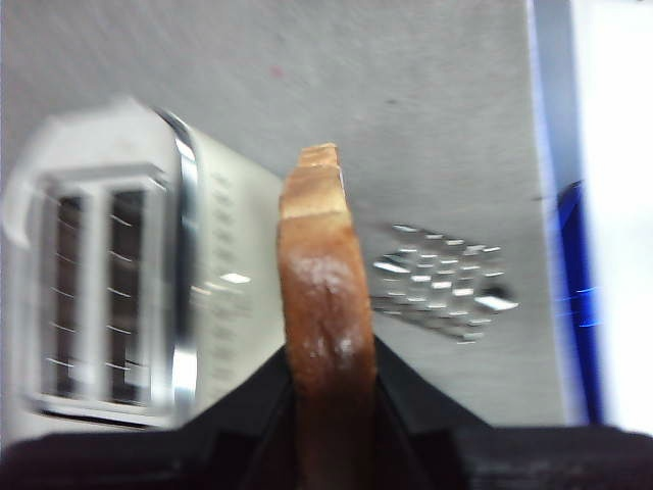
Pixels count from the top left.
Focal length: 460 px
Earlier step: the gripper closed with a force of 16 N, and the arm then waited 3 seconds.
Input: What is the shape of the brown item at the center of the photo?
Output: Long and narrow
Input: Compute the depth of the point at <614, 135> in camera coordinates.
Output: approx. 38.5 cm
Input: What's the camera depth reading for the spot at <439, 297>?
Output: approx. 41.0 cm
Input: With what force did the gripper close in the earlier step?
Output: 16 N
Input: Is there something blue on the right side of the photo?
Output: Yes, there is something blue along the right side.
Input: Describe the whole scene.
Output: A long, shiny brown item stands out in the middle, with dark gripper parts along the bottom edge. Behind it on a grey surface are a cream toaster-like appliance with two slots on the left and a shiny metal object with a bumpy pattern. Something white with a blue edge runs along the right side.
